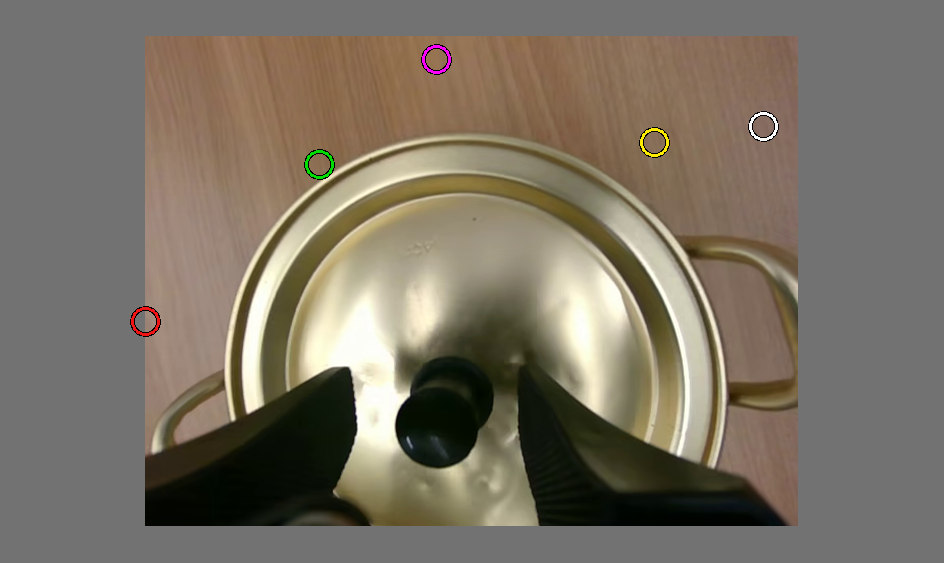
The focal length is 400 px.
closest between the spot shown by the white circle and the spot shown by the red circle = The spot shown by the white circle.
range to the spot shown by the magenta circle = 19.9 cm.
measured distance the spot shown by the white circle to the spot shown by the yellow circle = 4.9 cm.
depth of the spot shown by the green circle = 21.3 cm.
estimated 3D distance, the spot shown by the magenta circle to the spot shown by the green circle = 8.2 cm.
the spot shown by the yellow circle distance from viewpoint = 18.9 cm.
